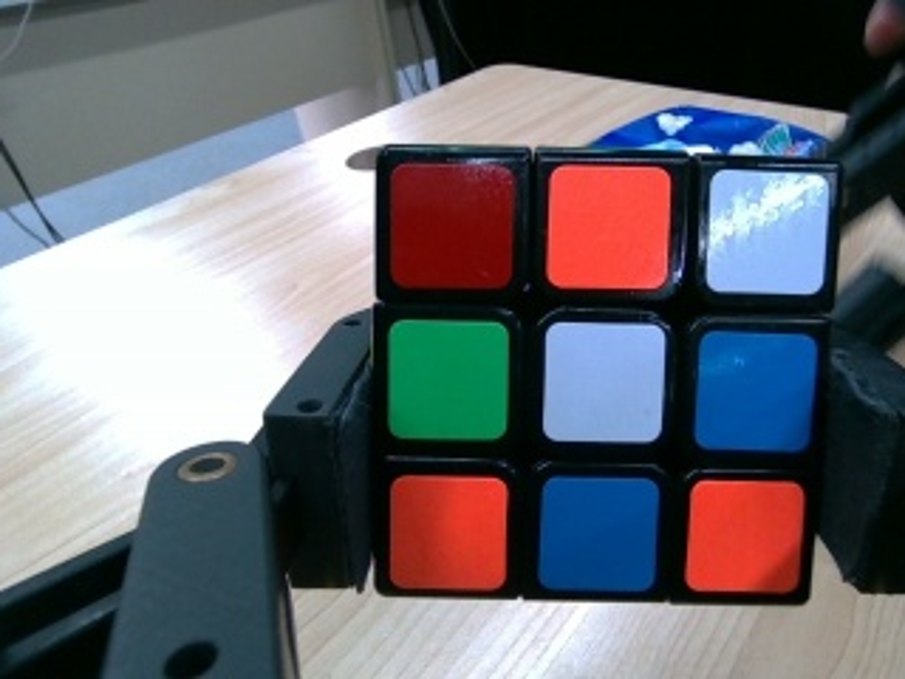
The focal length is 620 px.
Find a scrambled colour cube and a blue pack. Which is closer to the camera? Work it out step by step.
Scrambled colour cube: pixel (603, 380), depth ≈ 7.9 cm
Blue pack: pixel (711, 134), depth ≈ 34.4 cm
Compare the depths: 7.9 < 34.4
Answer: scrambled colour cube
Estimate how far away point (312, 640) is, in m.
0.184
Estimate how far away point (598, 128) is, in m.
0.493
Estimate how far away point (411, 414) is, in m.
0.081
